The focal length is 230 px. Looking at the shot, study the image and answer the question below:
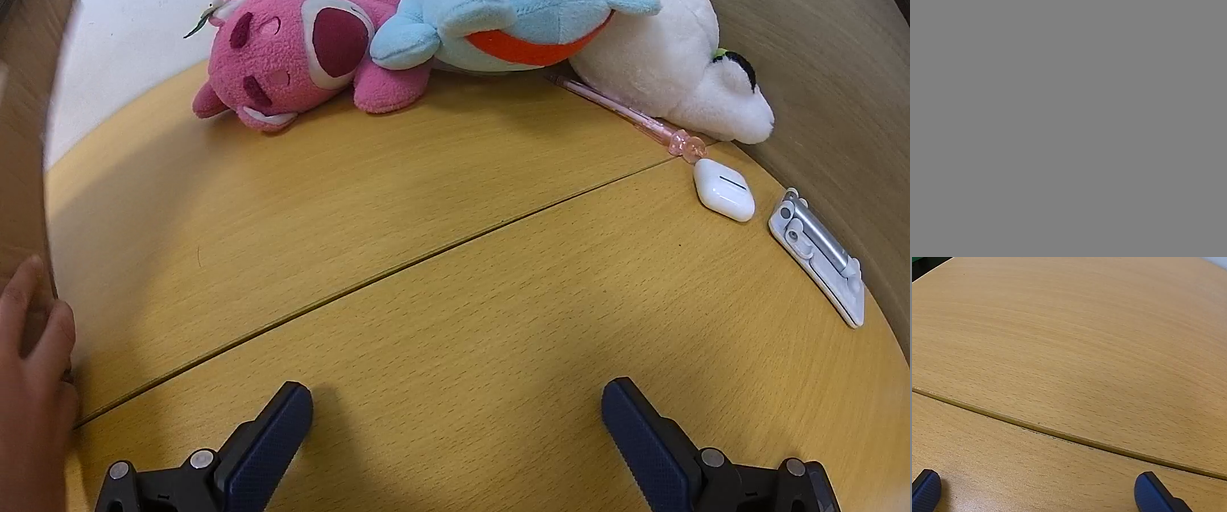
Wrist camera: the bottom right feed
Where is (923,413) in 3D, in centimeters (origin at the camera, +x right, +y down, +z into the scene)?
(-9.2, 1.7, 12.4)

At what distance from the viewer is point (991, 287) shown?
0.768 feet

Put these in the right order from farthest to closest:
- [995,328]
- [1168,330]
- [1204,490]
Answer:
[1168,330], [995,328], [1204,490]

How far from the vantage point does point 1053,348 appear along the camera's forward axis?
17.2cm

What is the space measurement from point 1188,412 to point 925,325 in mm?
233

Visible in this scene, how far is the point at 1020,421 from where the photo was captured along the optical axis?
0.423 ft

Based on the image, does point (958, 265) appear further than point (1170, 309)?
Yes

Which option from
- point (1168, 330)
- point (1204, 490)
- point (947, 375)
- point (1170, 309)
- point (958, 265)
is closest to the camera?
point (1204, 490)

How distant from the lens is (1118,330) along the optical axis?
19.8 cm

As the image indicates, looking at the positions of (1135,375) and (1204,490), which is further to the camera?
(1135,375)

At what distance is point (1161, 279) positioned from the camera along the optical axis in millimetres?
317

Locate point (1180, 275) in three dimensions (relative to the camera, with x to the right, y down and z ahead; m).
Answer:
(0.214, -0.205, 0.361)

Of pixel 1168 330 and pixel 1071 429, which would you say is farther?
pixel 1168 330

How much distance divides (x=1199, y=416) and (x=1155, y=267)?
0.33 metres

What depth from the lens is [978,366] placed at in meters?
0.15

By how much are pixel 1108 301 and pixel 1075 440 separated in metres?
0.17

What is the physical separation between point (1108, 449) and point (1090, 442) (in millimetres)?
11

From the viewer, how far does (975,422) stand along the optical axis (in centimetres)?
12.5

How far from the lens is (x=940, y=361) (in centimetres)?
15.3

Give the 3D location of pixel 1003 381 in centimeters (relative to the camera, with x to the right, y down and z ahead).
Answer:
(-4.3, -0.2, 14.6)

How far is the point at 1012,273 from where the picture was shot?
26.7 cm

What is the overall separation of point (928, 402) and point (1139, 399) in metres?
0.14
